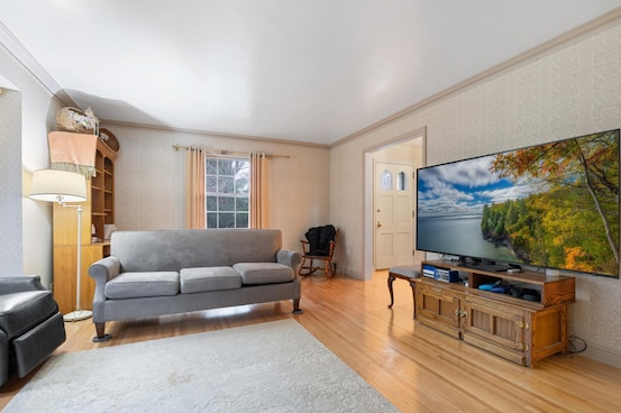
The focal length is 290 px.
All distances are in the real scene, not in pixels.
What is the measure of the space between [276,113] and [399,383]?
3.61 m

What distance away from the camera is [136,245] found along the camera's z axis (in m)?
3.17

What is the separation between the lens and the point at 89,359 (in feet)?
6.82

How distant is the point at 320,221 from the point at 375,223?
1.10 metres

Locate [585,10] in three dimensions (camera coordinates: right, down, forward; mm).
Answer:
(1943, -1380, 2214)

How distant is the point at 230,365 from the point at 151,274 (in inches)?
53.1

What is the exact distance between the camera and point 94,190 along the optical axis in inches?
156

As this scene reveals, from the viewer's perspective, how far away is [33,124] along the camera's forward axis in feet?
9.82

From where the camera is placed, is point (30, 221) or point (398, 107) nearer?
point (30, 221)

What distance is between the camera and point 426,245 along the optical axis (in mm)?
3219

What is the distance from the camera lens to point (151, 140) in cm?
477

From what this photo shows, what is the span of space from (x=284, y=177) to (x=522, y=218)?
4049 millimetres

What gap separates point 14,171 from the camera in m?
2.70

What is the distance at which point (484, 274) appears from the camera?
2513mm

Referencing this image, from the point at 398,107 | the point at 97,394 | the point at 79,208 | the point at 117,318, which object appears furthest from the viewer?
the point at 398,107

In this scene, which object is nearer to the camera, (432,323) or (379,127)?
(432,323)

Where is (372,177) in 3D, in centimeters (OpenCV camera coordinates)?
(107, -48, 515)

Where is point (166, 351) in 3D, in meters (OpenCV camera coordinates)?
(-1.14, 1.16, 2.22)

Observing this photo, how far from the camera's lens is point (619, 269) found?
2037mm

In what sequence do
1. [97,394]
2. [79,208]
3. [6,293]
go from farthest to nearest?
[79,208], [6,293], [97,394]

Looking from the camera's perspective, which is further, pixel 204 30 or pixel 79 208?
pixel 79 208

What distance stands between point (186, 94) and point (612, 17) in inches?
154

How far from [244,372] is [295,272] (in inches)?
57.0
